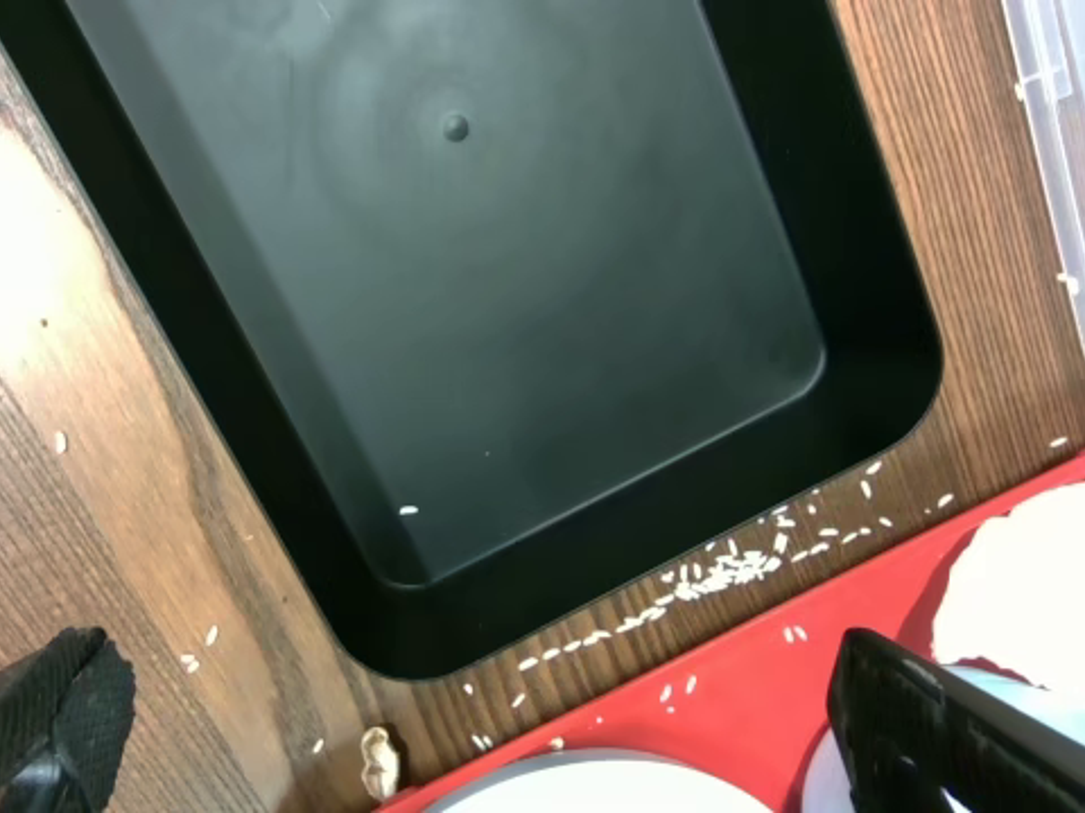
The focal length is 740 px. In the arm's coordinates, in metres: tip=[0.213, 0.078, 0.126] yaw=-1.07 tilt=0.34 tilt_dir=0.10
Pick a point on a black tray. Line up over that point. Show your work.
Black tray: at (507, 229)
Spot straight below the gripper: (415, 454)
Error right in the image ≈ 0.028 m
Error up in the image ≈ 0.069 m
Image right, in the arm's axes = (cos(yaw), sin(yaw)) = (cos(-1.07), sin(-1.07)) = (0.480, -0.877)
Image up, in the arm's axes = (-sin(yaw), cos(yaw)) = (0.877, 0.480)
Move = error right · image right + error up · image up = 0.028 · (0.480, -0.877) + 0.069 · (0.877, 0.480) = (0.074, 0.009) m
New position = tip + move = (0.213, 0.078) + (0.074, 0.009) = (0.287, 0.087) m
Distance to move = √(0.074² + 0.009²) = 0.075 m
Lined up already (within 0.02 m)? 0.075 ≥ 0.02, so no
